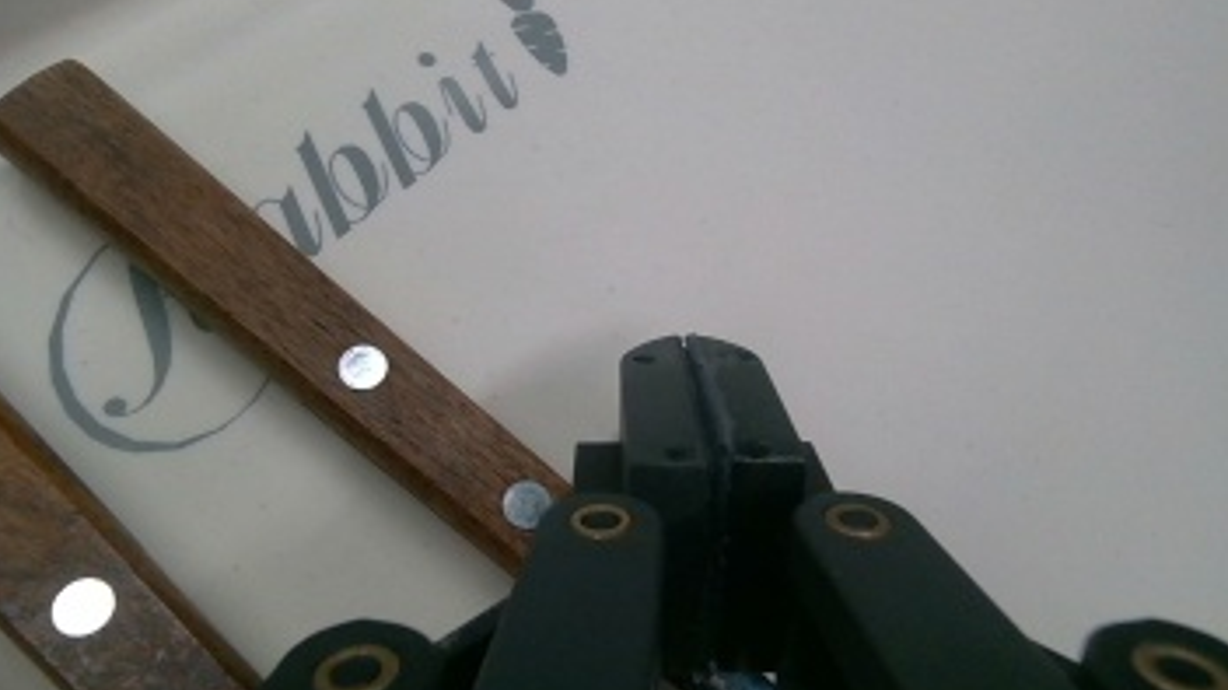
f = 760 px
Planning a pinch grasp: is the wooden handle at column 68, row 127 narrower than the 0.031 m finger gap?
yes
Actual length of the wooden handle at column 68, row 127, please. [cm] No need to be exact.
8
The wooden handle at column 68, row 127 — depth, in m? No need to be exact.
0.10
